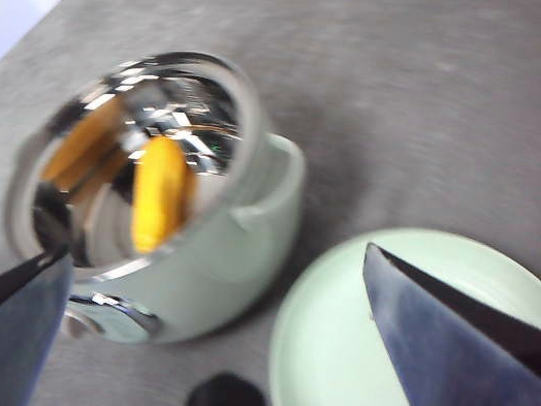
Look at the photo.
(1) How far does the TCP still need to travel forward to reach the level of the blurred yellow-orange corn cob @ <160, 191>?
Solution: 26.0 centimeters
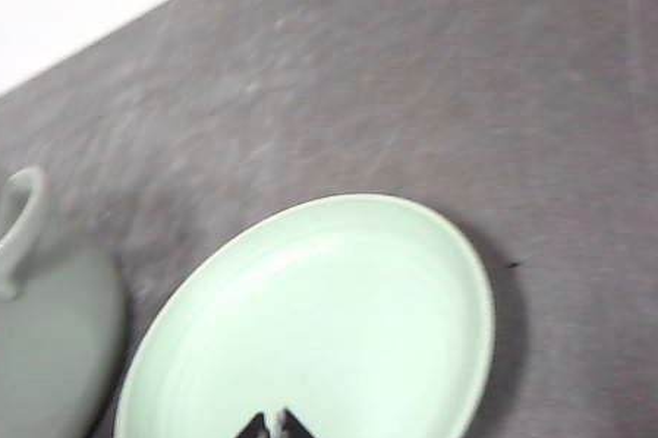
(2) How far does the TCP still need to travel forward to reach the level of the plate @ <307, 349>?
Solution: 19.0 centimeters
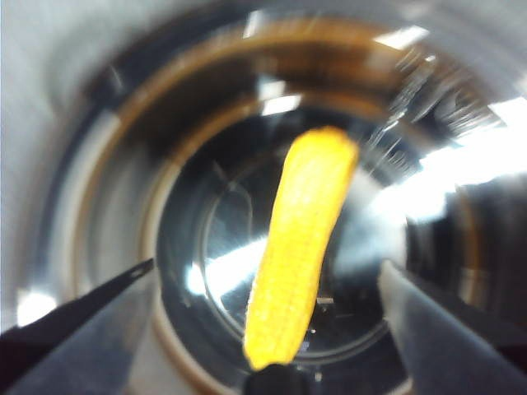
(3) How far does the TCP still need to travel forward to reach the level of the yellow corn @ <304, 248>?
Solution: 4.0 centimeters
